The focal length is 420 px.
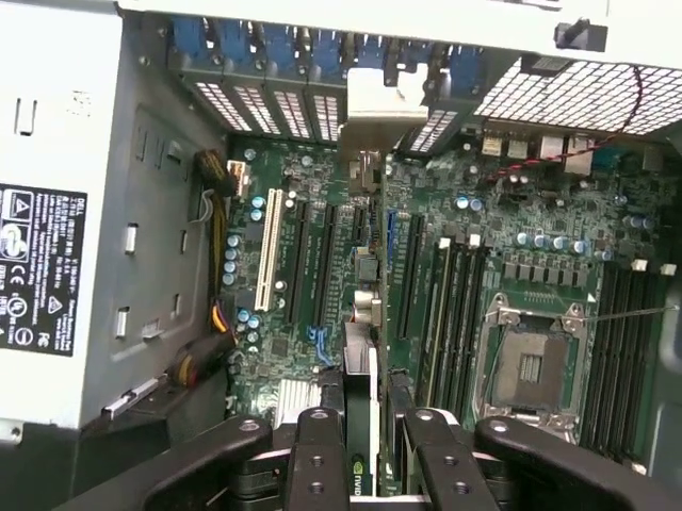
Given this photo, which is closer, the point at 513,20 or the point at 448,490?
the point at 448,490

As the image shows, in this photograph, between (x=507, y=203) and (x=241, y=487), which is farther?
(x=507, y=203)

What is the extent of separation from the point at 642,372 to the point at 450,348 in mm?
138

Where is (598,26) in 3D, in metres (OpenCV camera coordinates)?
(0.096, -0.087, 0.153)

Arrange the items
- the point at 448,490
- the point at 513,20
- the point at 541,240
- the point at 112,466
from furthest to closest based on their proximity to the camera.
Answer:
the point at 541,240 → the point at 112,466 → the point at 513,20 → the point at 448,490

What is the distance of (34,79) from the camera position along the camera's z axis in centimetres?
16.2

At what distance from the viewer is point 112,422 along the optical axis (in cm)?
18.1

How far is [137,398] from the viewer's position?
20.4 cm

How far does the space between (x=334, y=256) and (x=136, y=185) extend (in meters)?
0.148

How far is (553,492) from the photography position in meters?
0.087

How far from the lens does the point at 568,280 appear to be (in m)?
0.295

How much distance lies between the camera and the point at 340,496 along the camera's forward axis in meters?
0.072

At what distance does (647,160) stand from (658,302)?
0.340 feet

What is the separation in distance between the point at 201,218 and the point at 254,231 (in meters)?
0.049

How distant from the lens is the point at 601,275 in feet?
0.991

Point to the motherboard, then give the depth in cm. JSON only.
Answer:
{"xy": [512, 246], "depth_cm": 30.2}

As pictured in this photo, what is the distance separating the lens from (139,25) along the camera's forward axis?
6.72 inches

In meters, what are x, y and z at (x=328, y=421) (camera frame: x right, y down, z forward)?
(-0.003, 0.041, 0.106)
